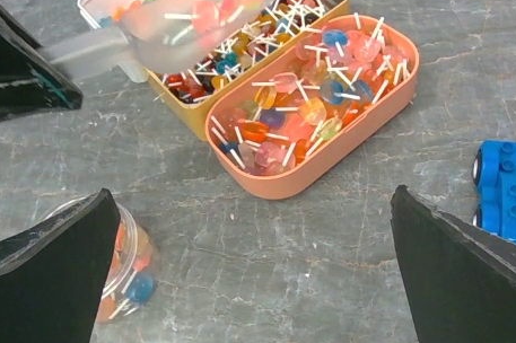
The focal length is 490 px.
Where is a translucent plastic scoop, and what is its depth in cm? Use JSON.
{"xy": [165, 35], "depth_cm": 32.5}
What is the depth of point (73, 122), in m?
0.501
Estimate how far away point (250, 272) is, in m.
0.374
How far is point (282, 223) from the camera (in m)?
0.391
